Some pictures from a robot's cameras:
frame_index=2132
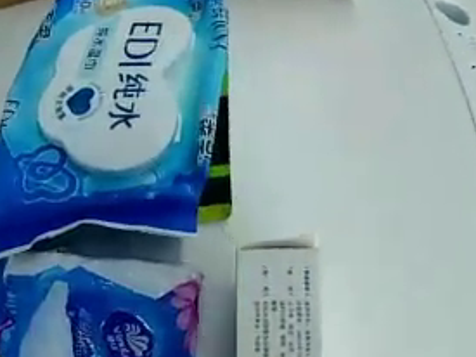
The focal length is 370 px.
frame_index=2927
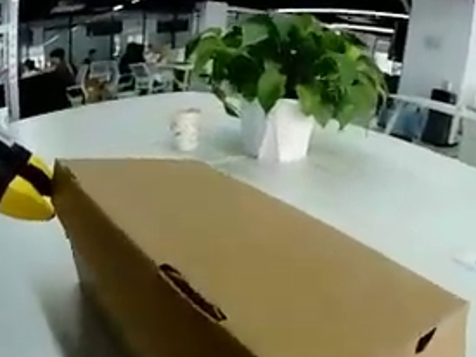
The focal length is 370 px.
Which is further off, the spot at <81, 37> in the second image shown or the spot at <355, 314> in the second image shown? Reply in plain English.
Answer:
The more distant is the spot at <81, 37> in the second image shown.
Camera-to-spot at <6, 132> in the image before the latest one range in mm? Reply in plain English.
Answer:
The spot at <6, 132> in the image before the latest one sits about 157 millimetres away.
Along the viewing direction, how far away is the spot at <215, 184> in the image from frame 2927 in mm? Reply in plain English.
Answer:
Around 268 millimetres.
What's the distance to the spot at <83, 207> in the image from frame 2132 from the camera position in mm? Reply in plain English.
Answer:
Roughly 145 millimetres.
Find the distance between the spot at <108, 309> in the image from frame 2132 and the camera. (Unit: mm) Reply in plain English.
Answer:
Around 109 millimetres.
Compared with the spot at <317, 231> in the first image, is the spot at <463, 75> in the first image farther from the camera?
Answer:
Yes
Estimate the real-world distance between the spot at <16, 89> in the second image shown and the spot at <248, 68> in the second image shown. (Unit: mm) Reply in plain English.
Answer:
Looks like 1653 millimetres.
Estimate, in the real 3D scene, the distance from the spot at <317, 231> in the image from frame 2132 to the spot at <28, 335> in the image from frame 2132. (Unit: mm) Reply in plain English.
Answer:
Roughly 144 millimetres in a straight line.
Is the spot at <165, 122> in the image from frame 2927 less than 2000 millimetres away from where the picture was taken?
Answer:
Yes
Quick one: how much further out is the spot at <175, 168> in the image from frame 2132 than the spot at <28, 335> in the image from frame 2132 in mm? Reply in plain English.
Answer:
by 56 millimetres
